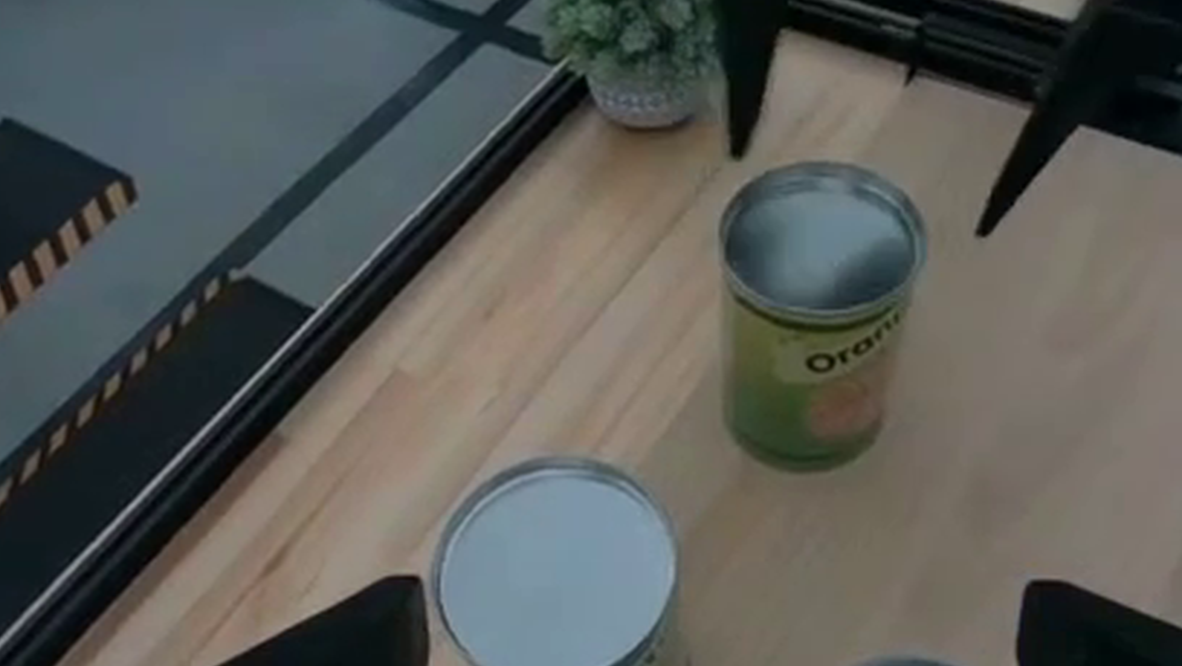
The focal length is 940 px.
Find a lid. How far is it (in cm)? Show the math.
Location: (554, 557)
Edges: (468, 656), (638, 486)
Apparent size = sqrt((638 - 468)**2 + (656 - 486)**2) = 240 px
True size ~ 6.5 cm
Distance = focal length * true size / apparent size = 940 * 6.5 / 240 = 25.5 cm
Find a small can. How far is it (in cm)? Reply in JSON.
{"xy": [818, 224], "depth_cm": 30.3}
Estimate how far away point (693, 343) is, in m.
0.592
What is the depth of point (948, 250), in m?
0.424
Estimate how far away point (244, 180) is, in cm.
195.9
